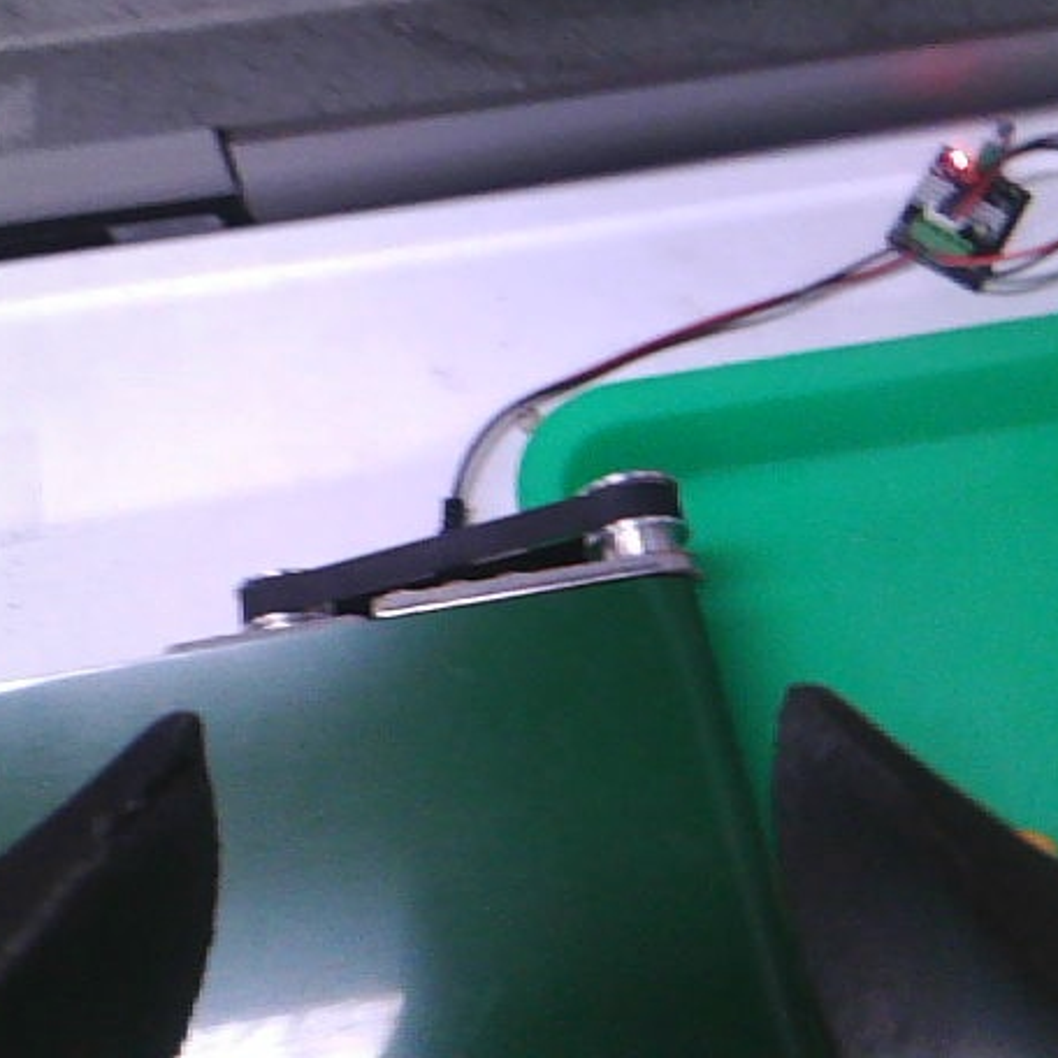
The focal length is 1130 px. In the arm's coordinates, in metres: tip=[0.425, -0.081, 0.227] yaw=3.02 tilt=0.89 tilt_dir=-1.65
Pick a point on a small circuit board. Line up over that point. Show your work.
Small circuit board: at (959, 209)
Going straight down, the gripper lands at: (545, 967)
Error right in the image ≈ 0.153 m
Error up in the image ≈ 0.245 m
Image right, in the arm's axes = (cos(yaw), sin(yaw)) = (cos(3.02), sin(3.02)) = (-0.993, 0.121)
Image up, in the arm's axes = (-sin(yaw), cos(yaw)) = (-0.121, -0.993)
Move = error right * image right + error up * image up = 0.153 * (-0.993, 0.121) + 0.245 * (-0.121, -0.993) = (-0.182, -0.225) m
Target = tip + move = (0.425, -0.081) + (-0.182, -0.225) = (0.243, -0.306) m
Length of the move = sqrt((-0.182)^2 + (-0.225)^2) = 0.289 m
Lined up before the move (within 0.02 m)? 0.289 >= 0.02, so no
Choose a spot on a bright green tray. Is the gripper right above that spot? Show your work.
Bright green tray: at (954, 527)
Going straight down, the gripper lands at: (545, 967)
Error right in the image ≈ 0.129 m
Error up in the image ≈ 0.129 m
Image right, in the arm's axes = (cos(yaw), sin(yaw)) = (cos(3.02), sin(3.02)) = (-0.993, 0.121)
Image up, in the arm's axes = (-sin(yaw), cos(yaw)) = (-0.121, -0.993)
Move = error right * image right + error up * image up = 0.129 * (-0.993, 0.121) + 0.129 * (-0.121, -0.993) = (-0.144, -0.112) m
Target = tip + move = (0.425, -0.081) + (-0.144, -0.112) = (0.281, -0.193) m
Length of the move = sqrt((-0.144)^2 + (-0.112)^2) = 0.182 m
Lined up (within 0.02 m)? 0.182 >= 0.02, so no
